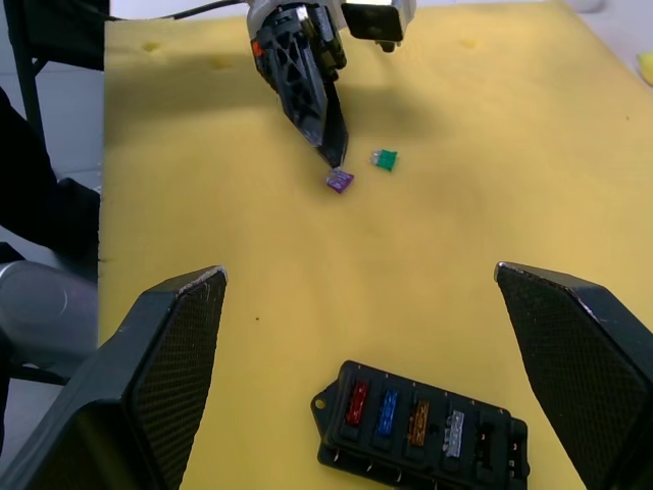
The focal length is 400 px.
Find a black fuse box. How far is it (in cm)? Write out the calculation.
Location: (420, 427)
Endpoints: (312, 405), (529, 472)
Span in the image = √((529 − 312)² + (472 − 405)²) = 227 px
Actual span ≈ 10.2 cm
Distance = focal length × actual span ÷ span in the image = 400 × 10.2 ÷ 227 = 18.0 cm
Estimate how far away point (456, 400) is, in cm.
18.7
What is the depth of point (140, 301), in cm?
7.3
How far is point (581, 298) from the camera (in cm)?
7.2
